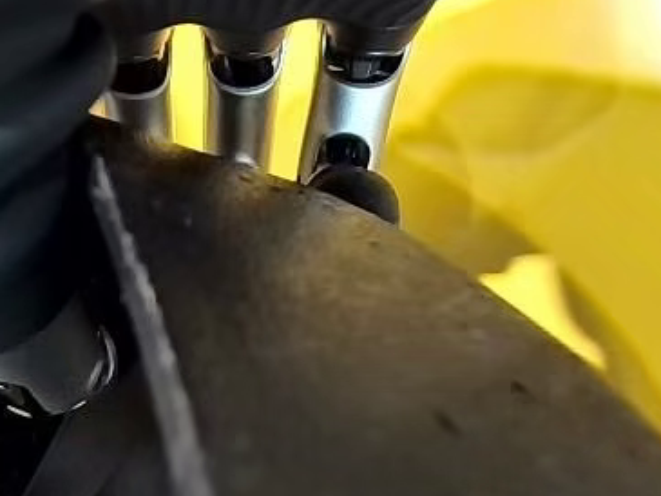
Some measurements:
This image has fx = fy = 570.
1. Find which of the spot at pixel (361, 162) and the spot at pixel (261, 279) lies farther from the camera.
The spot at pixel (361, 162).
2. At what distance from the camera does the spot at pixel (623, 375) appear, in centimetres?
18.1 cm.
3. I'd like the distance from the camera to the spot at pixel (198, 17). (Unit: centimetres)
8.1 cm.
4. Is the spot at pixel (515, 404) nearer than 3 cm to the camera or not? Return a boolean.
False
5. Range to the spot at pixel (513, 324), in centimetres?
7.5 cm.
